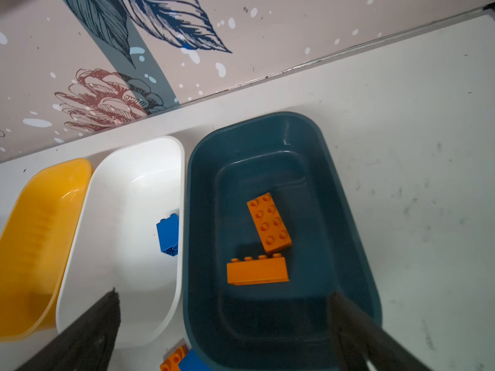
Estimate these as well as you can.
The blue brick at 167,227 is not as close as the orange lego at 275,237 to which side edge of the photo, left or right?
Right.

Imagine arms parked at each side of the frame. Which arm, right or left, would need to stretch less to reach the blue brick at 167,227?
Left.

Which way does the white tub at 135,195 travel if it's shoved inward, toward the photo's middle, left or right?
Right.

